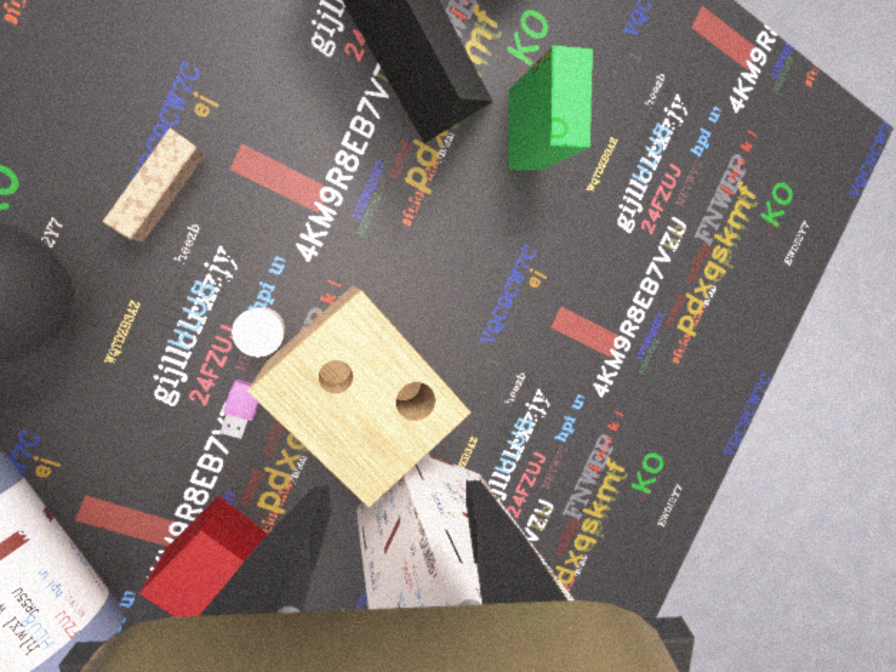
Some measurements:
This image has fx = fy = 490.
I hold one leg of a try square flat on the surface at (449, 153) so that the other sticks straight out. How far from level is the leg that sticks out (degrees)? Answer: 90 deg
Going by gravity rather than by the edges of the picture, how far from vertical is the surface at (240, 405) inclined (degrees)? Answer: 90 deg
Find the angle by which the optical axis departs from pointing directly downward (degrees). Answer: 16 deg
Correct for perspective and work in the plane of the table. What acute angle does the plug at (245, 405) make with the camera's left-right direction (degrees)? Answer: 68 deg
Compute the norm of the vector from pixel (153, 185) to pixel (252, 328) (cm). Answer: 8.3cm
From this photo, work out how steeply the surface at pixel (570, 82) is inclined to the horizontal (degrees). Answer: 0 deg
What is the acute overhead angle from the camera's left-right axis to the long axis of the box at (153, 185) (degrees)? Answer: 54 deg
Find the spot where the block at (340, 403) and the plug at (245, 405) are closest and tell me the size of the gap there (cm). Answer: 1.1cm
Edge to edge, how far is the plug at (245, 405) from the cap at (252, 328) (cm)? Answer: 1.8cm
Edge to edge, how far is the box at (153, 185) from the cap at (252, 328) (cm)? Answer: 6.1cm
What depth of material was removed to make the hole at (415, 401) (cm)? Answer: 3.8cm
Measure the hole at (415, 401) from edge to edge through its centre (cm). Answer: 1.9cm
